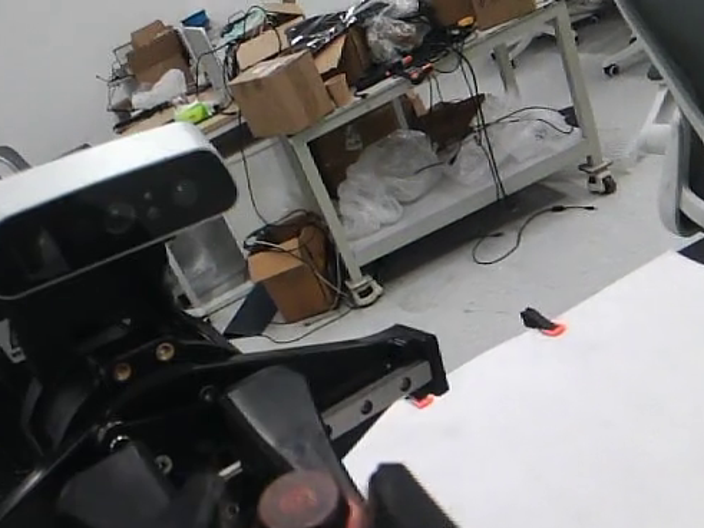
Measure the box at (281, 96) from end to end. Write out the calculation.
Real size ≈ 27.2 cm
Edge pixels: (243, 114), (320, 78)
Size in the image = sqrt((320 - 243)^2 + (114 - 78)^2) = 85 px
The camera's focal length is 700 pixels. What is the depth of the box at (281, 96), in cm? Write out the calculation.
Depth = focal length * real size / size in the image = 700 * 27.2 / 85 = 224.0 cm
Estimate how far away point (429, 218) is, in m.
2.298
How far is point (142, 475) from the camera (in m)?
0.165
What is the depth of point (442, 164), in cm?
238.1
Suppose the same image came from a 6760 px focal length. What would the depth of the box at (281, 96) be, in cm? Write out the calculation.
Depth = focal length * real size / size in the image = 6760 * 27.2 / 85 = 2163.2 cm
